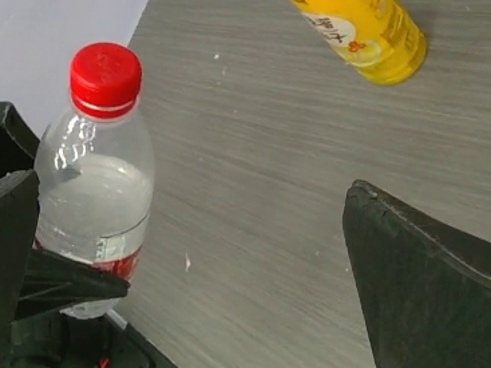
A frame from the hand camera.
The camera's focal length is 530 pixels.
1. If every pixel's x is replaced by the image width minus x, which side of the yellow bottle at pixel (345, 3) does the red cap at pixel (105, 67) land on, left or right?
right
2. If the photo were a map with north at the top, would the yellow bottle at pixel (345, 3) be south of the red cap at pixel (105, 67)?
no
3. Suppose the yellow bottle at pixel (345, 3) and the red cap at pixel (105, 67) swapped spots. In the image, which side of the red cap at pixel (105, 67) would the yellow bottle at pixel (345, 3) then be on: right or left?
left
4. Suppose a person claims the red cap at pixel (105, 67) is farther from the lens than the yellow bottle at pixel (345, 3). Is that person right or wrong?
wrong
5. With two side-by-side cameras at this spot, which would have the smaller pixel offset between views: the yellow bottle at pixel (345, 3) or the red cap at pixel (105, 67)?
the yellow bottle
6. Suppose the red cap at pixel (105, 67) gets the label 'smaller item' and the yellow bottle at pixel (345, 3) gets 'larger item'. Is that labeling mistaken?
no
